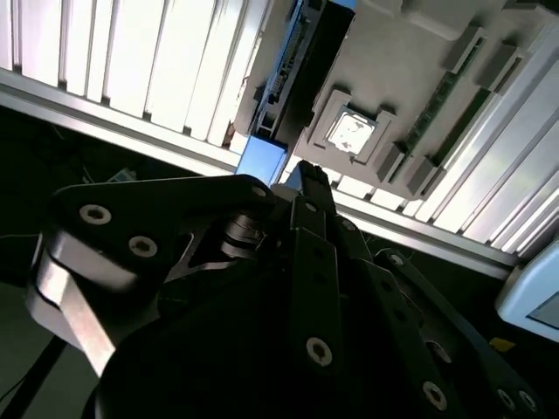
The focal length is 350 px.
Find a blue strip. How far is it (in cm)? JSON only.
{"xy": [263, 159], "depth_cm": 17.9}
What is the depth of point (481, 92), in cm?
29.8
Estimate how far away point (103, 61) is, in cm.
30.5
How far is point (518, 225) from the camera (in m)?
0.385
